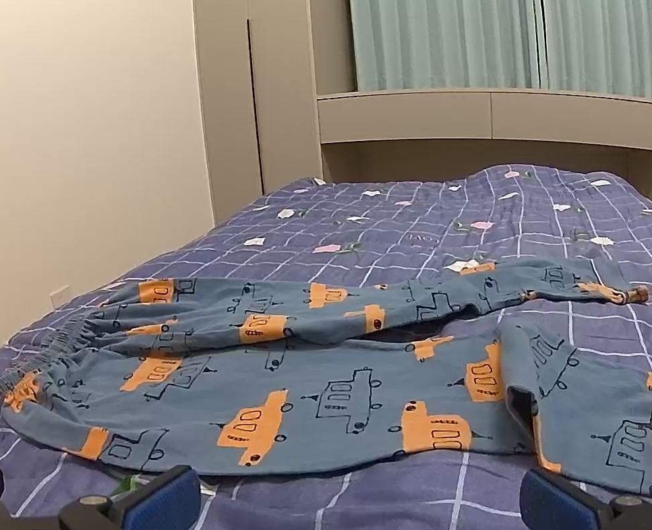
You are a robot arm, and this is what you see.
The spot at pixel [222, 159] appears at a camera distance of 221cm.
The spot at pixel [447, 82] appears at a camera distance of 224cm.
The spot at pixel [372, 372] appears at a camera distance of 40cm.
The spot at pixel [368, 174] appears at a camera distance of 218cm.
The spot at pixel [535, 338] appears at a camera distance of 37cm.
The spot at pixel [257, 327] appears at a camera distance of 46cm.
The spot at pixel [67, 179] sits 150cm from the camera.
